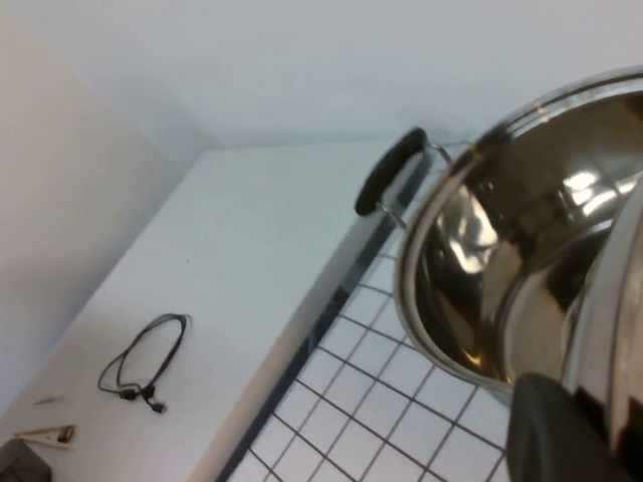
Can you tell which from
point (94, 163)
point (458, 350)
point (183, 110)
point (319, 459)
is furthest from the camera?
point (94, 163)

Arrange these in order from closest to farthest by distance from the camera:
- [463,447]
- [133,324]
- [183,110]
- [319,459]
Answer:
[463,447] → [319,459] → [133,324] → [183,110]

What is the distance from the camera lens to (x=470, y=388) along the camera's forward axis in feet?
1.578

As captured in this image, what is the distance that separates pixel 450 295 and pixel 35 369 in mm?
1194

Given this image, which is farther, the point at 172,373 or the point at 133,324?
the point at 133,324

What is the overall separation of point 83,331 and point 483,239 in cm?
83.7

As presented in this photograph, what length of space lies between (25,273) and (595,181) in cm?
121.9

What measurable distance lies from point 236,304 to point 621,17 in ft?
1.772

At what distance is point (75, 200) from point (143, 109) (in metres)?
0.265

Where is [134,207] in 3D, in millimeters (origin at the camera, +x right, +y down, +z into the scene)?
(-452, -114, 1491)

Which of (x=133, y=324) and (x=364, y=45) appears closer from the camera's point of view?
(x=364, y=45)

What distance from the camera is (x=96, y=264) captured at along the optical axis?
1.440 metres

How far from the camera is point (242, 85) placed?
0.950m

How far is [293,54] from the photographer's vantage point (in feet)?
2.578

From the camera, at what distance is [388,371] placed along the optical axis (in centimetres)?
54.9

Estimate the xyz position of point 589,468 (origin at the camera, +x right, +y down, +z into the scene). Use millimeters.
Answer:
(37, 29, 84)

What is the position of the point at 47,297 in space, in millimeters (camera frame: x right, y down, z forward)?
(-604, 97, 1365)

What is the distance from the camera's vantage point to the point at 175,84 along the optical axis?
3.645 ft

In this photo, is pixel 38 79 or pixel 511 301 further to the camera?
pixel 38 79

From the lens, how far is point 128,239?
4.854 feet

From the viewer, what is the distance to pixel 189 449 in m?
0.679

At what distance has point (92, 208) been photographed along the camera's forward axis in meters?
1.429

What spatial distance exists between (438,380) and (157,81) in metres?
0.874
